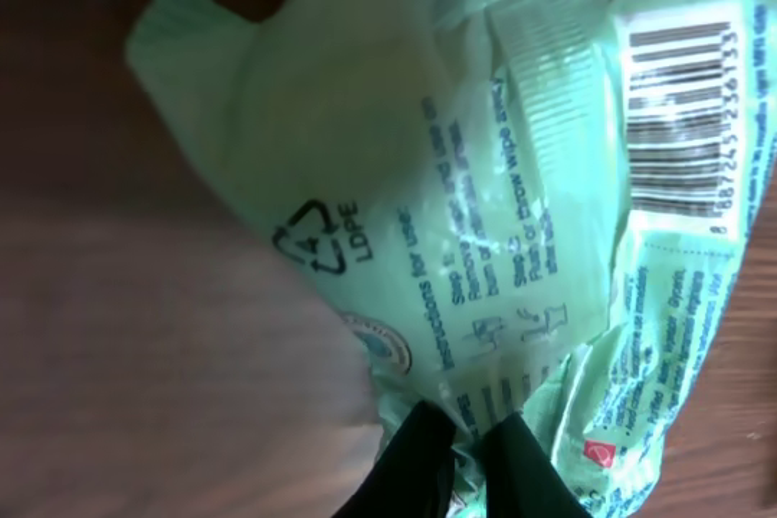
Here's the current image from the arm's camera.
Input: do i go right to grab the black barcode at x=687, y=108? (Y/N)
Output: Y.
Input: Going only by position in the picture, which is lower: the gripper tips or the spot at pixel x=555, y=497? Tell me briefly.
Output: In the picture, the spot at pixel x=555, y=497 appears lower than the gripper tips.
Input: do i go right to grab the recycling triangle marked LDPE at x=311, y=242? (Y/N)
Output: N.
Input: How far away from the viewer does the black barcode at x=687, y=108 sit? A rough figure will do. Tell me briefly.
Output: 3 in from the camera.
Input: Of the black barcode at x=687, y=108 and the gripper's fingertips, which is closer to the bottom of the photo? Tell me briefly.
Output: The gripper's fingertips are closer to the bottom edge than the black barcode at x=687, y=108.
